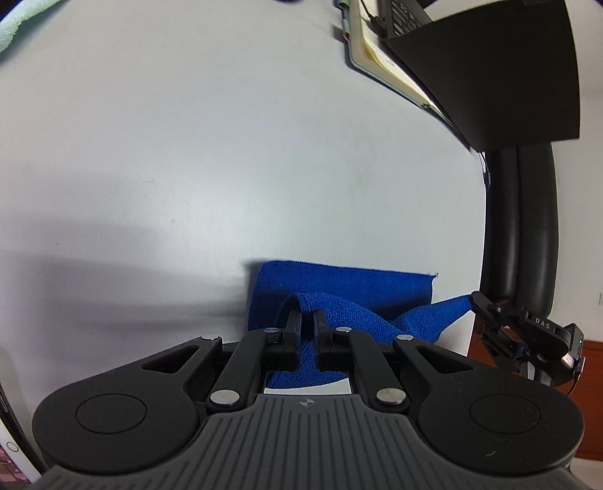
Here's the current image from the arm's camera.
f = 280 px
Input: Locate the blue towel and estimate the distance from the camera (cm). Format: JSON
Output: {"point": [339, 287], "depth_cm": 23.5}
Input: Which is closest to the camera between point (456, 42) and point (150, 432)? Format: JSON
Output: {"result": "point (150, 432)"}
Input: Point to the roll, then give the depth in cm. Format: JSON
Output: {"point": null, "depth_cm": null}
Input: What is the direct line distance between point (380, 173) and the white table at (189, 151), in cm? Format: JSON
Output: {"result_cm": 18.8}
Input: Is point (213, 450) nearer to the camera than point (207, 291), or the other way round? Format: JSON
Output: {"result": "point (213, 450)"}
